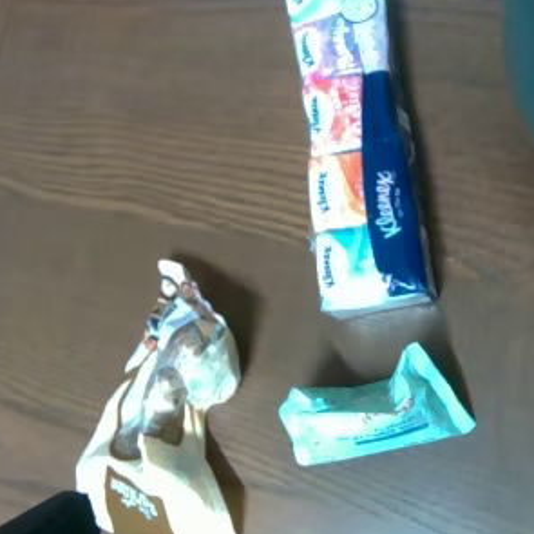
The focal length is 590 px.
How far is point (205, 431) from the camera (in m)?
0.465
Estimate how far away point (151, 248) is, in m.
0.505
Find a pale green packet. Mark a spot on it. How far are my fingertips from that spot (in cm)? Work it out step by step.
Where the fingertips would meet: pixel (329, 527), depth ≈ 9.5 cm
Pale green packet: pixel (400, 411), depth ≈ 36.7 cm
Ahead = object depth − fingertip depth = 36.7 − 9.5 = 27.2 cm
Right of the fingertips ≈ 4.2 cm
Down from the fingertips ≈ 2.4 cm
Total distance = √(ahead² + right² + down²) = √(27.2² + 4.2² + 2.4²) = 27.6 cm
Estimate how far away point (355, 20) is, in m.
0.410
